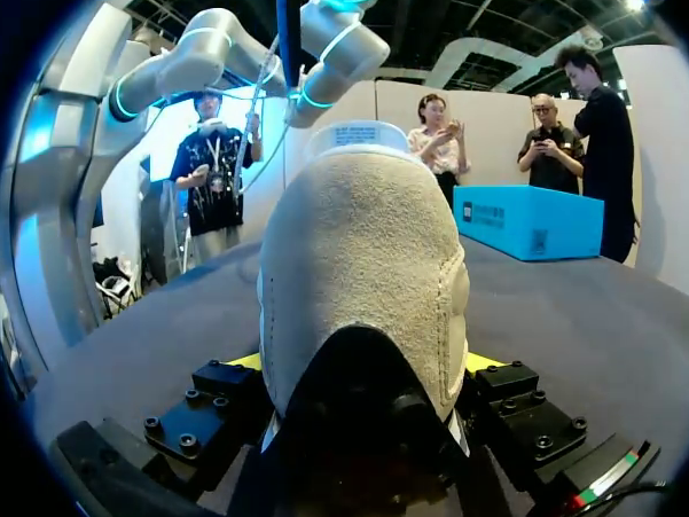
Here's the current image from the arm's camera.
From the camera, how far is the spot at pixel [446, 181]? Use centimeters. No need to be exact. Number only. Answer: 148
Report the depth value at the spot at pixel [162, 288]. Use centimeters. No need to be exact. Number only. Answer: 32
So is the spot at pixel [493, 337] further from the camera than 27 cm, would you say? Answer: no
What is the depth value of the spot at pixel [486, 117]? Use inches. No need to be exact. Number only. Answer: 60
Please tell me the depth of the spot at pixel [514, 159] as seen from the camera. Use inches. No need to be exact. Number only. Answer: 61
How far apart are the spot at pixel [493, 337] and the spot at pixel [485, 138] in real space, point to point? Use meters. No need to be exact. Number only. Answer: 2.06
